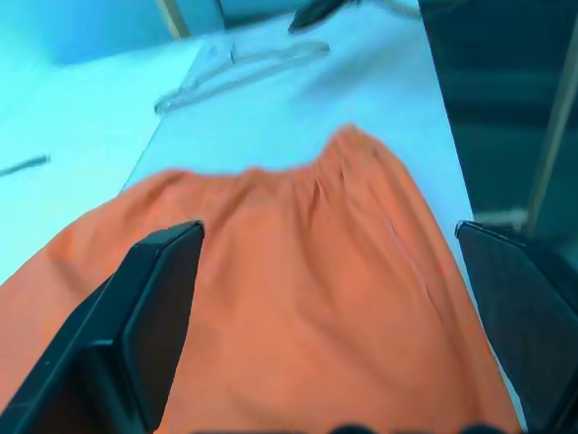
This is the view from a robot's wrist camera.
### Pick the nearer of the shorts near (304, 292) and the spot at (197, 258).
The spot at (197, 258) sits closer.

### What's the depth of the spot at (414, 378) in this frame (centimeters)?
Close to 21.7 centimeters.

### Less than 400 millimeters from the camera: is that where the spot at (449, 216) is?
Yes

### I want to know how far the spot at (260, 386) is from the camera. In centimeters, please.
Looks like 23.7 centimeters.

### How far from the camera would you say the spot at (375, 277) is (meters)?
It's roughly 0.264 meters from the lens.

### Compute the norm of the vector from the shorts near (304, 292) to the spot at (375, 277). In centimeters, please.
I get 4.9 centimeters.

